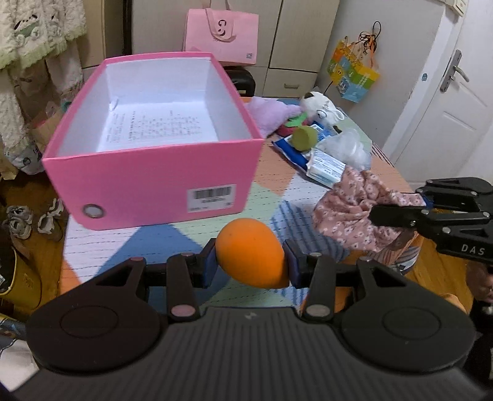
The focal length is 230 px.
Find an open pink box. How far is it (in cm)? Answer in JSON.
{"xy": [154, 172], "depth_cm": 18.3}
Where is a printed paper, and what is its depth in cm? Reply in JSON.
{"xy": [157, 126], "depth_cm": 35.6}
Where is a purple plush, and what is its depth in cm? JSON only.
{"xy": [271, 113], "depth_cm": 36.5}
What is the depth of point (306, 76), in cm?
122.6
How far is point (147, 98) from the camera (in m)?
0.387
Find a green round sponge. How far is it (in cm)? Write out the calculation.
Location: (304, 139)
Edges: (295, 149), (313, 128)
Size in the image = √((313 − 295)² + (149 − 128)²) = 28 px
Physical size ≈ 4.2 cm
Distance = focal length × physical size ÷ size in the image = 230 × 4.2 ÷ 28 = 34.5 cm
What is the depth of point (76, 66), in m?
0.763
